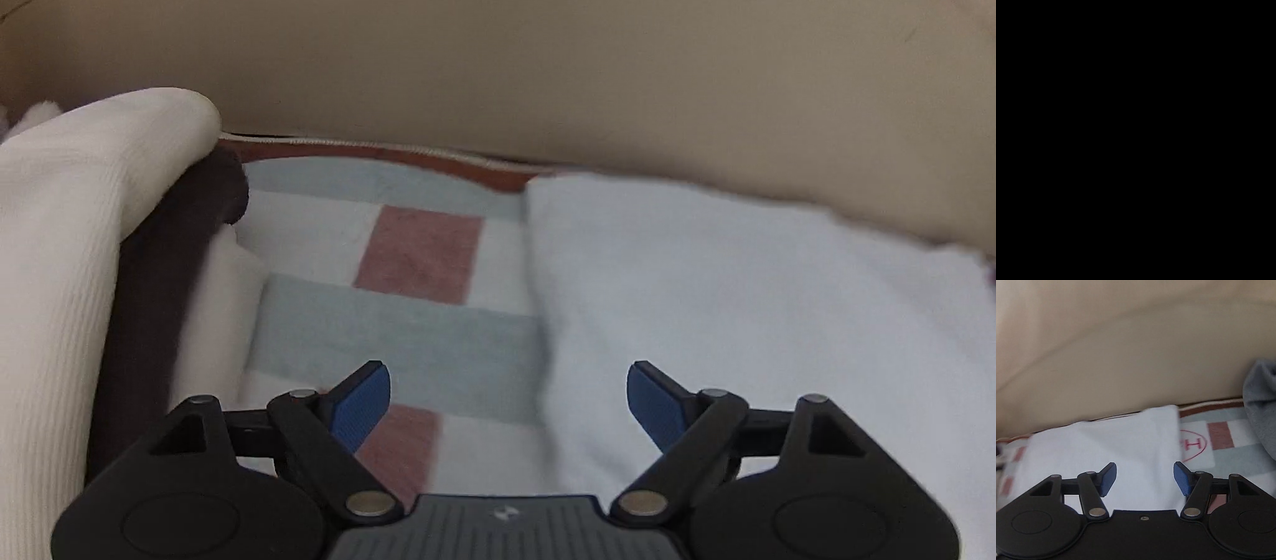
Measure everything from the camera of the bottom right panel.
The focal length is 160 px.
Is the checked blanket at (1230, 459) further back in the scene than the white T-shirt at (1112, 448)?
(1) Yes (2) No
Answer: (2) No
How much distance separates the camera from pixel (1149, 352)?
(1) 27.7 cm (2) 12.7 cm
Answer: (1) 27.7 cm
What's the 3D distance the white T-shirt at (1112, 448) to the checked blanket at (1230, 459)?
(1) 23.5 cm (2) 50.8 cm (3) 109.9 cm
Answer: (1) 23.5 cm
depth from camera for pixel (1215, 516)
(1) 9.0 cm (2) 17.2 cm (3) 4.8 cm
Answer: (3) 4.8 cm
